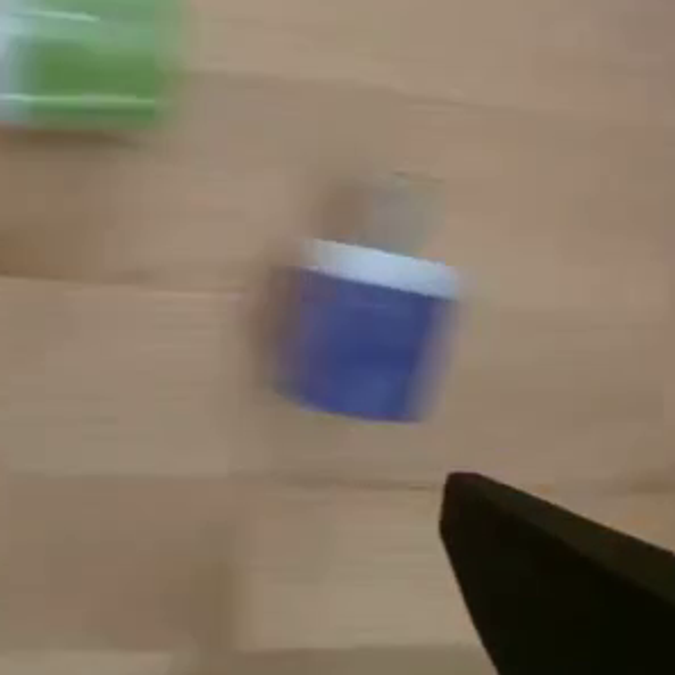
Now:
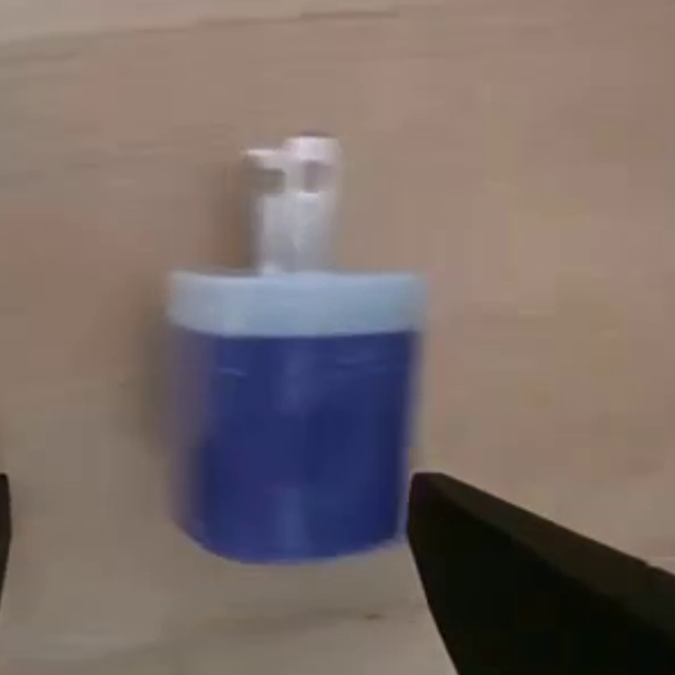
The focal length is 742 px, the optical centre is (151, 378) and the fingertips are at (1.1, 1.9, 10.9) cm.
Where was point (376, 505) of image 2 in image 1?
[398, 396]
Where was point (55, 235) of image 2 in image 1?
[227, 198]
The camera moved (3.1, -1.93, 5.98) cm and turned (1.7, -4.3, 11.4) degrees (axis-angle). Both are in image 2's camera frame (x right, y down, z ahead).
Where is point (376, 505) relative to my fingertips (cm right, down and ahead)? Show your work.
In image 1: (398, 396)
Lens distortion: small
With the camera's turn undone = (398, 396) rotated by (-1.7, 4.3, -11.4) degrees = (462, 362)
Parallax in y = 362 - 505 = -143 px
Pixels from centre = 362 - 378 = -16 px
Depth = (focal length * move down - pixels from centre * move ahead) / parallax = (742 * (-1.93) - (-16) * 5.98) / (-143) = (-1432.06 - (-95.68)) / (-143) = -1336.38 / (-143) = 9.3 cm
Right of the camera = (x - centre x) * depth / focal length = (376 - 151) * 9.3 / 742 = 2.8 cm
Down from the camera = (y - centre y) * depth / focal length = (505 - 378) * 9.3 / 742 = 1.6 cm
From the fingertips = (right, down, depth) - fingertips = (2.8, 1.6, 9.3) - (1.1, 1.9, 10.9) = (1.7, -0.3, -1.6) cm
Between the fingers? yes
